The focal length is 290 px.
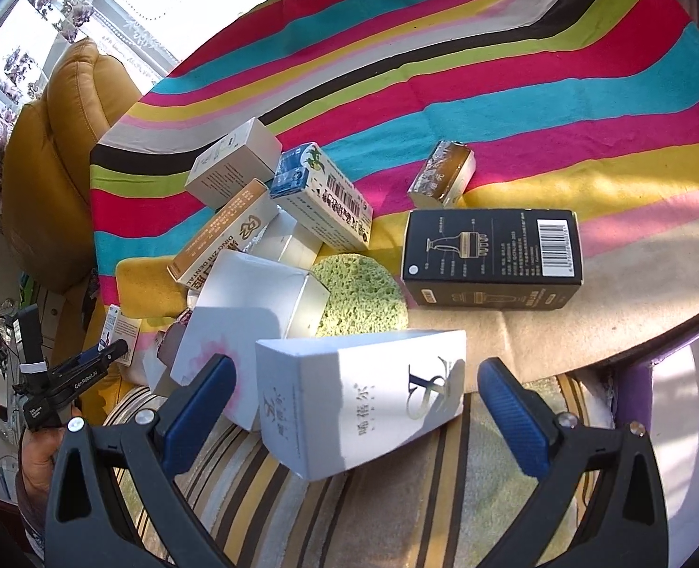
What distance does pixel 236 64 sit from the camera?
411 millimetres

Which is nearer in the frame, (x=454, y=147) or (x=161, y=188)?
(x=454, y=147)

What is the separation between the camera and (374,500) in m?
0.089

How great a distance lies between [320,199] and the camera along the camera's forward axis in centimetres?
14.3

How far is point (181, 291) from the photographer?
0.198 meters

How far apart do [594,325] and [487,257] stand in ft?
0.259

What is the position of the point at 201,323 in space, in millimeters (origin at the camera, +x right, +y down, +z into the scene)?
(-84, 23, 149)

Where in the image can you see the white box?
[367,398]

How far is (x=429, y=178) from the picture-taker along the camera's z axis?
15.9 cm

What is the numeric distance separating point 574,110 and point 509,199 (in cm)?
12.4

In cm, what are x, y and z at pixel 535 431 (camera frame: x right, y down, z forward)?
(5.2, 4.3, 6.2)

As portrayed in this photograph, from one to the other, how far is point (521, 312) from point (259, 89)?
50.7 centimetres

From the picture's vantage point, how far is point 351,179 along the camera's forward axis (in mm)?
220

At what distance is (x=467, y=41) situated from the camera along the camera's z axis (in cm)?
24.1

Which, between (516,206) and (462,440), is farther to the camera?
(516,206)

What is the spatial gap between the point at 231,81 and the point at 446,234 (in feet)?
1.758

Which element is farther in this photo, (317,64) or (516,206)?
(317,64)

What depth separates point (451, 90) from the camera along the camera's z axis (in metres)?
0.216
